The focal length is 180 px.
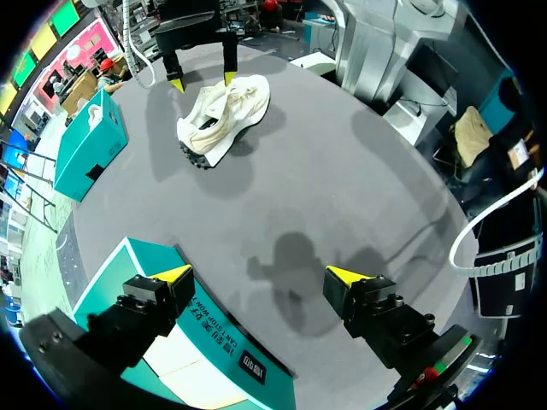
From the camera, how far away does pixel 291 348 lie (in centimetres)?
25.7

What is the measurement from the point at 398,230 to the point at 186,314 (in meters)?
0.41

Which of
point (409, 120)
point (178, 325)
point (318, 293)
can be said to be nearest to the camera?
point (178, 325)

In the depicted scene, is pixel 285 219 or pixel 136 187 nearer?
pixel 285 219

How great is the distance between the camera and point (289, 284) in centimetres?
29.7

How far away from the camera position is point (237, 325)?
27.6 cm

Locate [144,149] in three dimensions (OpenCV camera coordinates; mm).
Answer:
(-354, -157, 413)

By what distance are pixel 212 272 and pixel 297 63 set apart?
1.10m

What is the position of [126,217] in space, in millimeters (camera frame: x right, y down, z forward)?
(-357, 32, 353)

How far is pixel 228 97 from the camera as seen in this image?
0.30 meters

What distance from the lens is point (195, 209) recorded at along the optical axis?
0.35m

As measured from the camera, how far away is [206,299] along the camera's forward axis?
27.4 centimetres

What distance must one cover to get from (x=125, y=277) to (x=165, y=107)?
52.8 cm

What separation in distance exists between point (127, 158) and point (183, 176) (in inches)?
9.62

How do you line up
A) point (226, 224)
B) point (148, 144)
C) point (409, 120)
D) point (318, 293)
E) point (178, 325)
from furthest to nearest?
point (409, 120)
point (148, 144)
point (226, 224)
point (318, 293)
point (178, 325)

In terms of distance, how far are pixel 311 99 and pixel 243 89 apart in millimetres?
205

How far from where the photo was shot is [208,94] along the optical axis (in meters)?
0.33

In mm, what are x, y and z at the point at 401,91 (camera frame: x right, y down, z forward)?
(793, -670, 690)

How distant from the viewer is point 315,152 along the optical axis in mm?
372

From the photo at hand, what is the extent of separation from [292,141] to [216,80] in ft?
1.20

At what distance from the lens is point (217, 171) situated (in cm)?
37.2

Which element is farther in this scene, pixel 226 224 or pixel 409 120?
pixel 409 120
